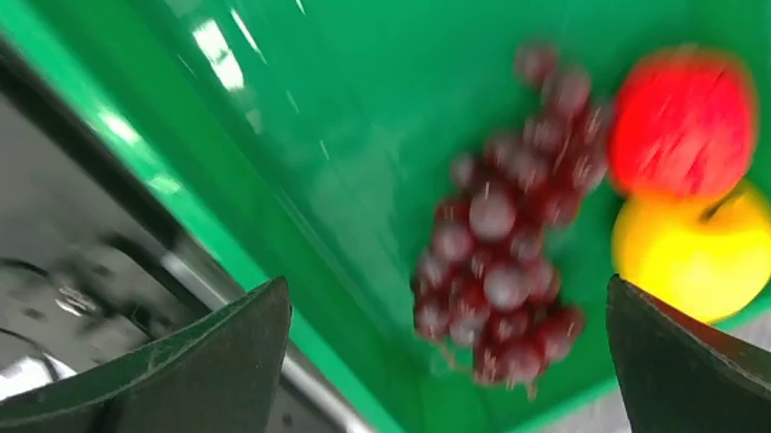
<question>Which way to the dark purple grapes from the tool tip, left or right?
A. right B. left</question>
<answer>A</answer>
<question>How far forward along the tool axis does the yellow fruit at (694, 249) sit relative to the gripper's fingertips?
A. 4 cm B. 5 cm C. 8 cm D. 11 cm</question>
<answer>C</answer>
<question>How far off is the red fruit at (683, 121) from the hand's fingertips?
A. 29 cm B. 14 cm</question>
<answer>B</answer>
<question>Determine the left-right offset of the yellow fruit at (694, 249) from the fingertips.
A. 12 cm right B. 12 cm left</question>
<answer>A</answer>
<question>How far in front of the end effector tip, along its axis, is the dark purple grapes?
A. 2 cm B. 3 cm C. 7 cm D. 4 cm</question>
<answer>C</answer>
